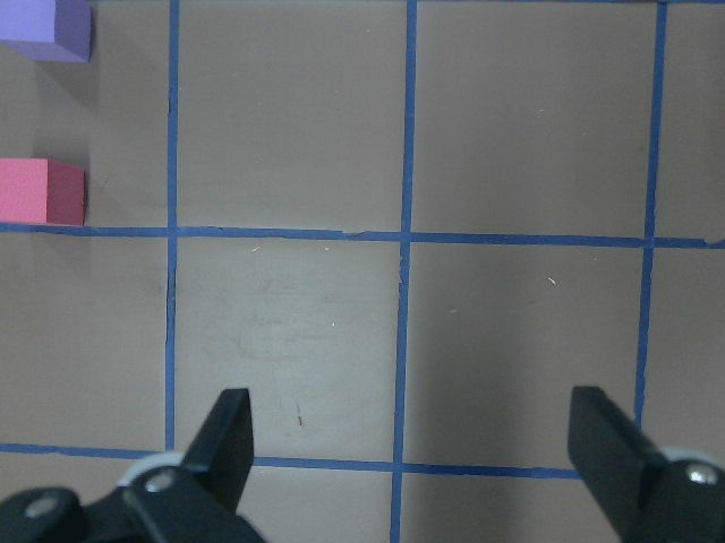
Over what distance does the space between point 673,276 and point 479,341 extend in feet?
0.66

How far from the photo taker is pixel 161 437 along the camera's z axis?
21.83 inches

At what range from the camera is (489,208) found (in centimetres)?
52.8

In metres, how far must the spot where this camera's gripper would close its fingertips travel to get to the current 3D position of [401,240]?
0.38

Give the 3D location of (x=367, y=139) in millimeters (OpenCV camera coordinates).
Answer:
(-4, -130, 530)

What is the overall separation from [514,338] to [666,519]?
1.519 feet

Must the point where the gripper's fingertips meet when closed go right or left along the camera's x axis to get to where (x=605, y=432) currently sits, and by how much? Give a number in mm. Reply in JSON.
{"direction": "right", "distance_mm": 42}

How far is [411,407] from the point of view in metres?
0.54

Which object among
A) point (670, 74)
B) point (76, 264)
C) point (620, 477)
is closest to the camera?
point (620, 477)

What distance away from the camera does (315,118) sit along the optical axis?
53.1cm

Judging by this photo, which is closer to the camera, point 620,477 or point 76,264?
point 620,477

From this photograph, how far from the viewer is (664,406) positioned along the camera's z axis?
1.741 feet

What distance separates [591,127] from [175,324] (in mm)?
464

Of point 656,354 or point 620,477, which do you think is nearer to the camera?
point 620,477

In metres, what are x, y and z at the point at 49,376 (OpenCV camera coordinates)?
(-0.340, 0.113, 0.556)

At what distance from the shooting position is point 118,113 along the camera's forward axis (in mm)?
540

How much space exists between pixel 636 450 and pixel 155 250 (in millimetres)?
519

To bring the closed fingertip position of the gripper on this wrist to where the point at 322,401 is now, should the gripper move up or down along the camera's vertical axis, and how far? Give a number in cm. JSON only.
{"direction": "down", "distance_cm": 9.7}

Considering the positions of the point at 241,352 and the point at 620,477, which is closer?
the point at 620,477

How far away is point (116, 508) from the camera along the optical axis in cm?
9.6

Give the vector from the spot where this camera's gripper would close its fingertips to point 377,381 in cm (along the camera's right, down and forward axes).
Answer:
(-0.5, 7.6, 38.2)

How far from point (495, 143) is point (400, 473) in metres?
0.35

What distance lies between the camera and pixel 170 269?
54.6 centimetres

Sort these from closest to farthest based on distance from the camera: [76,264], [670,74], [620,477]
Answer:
[620,477]
[670,74]
[76,264]

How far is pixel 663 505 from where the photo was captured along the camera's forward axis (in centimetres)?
9.0

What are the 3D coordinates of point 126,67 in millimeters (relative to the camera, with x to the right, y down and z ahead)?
(-250, -206, 537)

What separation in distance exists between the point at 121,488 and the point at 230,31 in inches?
20.62
